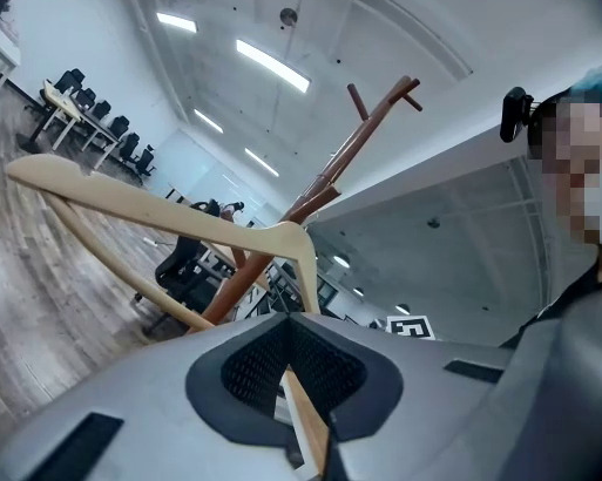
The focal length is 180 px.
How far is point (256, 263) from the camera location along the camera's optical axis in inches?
10.11

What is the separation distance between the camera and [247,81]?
9.272 feet

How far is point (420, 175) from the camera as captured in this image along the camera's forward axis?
108.1cm

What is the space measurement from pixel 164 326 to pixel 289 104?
12.942ft

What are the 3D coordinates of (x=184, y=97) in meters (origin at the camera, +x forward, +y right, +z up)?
(3.595, -3.330, 4.169)

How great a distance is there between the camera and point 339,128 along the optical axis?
8.934 feet

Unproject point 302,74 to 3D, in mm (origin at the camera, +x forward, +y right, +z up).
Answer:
(1500, 57, 1830)

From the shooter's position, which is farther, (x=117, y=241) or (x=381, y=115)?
(x=117, y=241)

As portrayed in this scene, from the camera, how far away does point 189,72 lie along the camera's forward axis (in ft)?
9.784

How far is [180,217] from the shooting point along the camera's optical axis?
0.103 metres

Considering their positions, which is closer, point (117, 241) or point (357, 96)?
point (357, 96)

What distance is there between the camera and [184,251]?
1.162 m

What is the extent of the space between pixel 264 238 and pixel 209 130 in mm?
6595

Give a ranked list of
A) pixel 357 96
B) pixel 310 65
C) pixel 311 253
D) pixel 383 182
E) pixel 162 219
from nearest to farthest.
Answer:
pixel 162 219 → pixel 311 253 → pixel 357 96 → pixel 383 182 → pixel 310 65

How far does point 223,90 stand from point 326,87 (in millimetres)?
3145

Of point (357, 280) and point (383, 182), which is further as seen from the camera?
point (357, 280)

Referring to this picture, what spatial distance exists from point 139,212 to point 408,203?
3.418m

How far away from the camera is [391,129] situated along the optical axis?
2.080 metres

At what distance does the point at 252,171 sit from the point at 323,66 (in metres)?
3.949

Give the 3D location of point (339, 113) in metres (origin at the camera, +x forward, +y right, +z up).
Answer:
(2.451, 0.668, 2.039)

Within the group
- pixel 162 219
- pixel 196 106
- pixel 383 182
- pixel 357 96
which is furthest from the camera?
pixel 196 106

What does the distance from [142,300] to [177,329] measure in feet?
1.273

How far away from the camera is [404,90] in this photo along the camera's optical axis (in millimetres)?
314
